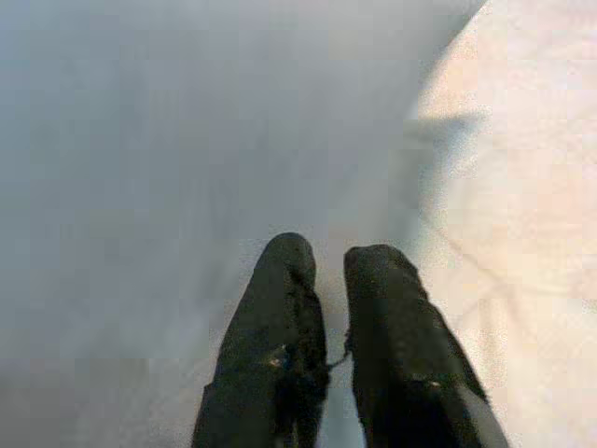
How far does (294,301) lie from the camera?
6.9cm

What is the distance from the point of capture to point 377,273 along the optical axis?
0.07 metres

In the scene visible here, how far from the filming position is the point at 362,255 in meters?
0.08

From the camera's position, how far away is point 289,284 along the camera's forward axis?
2.86 inches

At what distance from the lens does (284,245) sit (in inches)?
3.47

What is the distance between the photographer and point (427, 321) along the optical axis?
6.6cm

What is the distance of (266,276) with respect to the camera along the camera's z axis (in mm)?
76

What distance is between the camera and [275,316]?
0.214 feet
